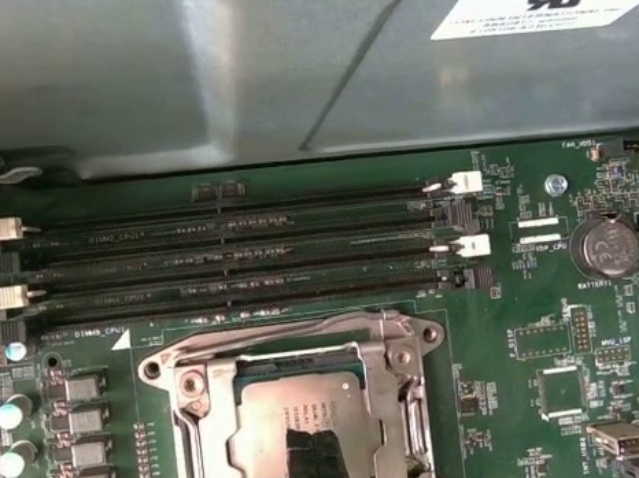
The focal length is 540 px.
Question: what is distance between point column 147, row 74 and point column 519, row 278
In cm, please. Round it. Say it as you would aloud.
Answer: Fifteen centimetres

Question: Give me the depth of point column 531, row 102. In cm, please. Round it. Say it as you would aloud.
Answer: Fifteen centimetres

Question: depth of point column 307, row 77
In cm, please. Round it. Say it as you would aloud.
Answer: Ten centimetres

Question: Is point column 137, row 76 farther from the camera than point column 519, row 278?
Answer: No

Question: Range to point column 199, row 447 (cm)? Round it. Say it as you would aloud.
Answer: Seventeen centimetres

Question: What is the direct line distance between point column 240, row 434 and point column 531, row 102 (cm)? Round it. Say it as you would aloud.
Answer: Thirteen centimetres

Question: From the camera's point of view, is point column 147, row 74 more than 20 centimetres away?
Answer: No

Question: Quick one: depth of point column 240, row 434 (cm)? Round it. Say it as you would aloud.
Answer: Seventeen centimetres

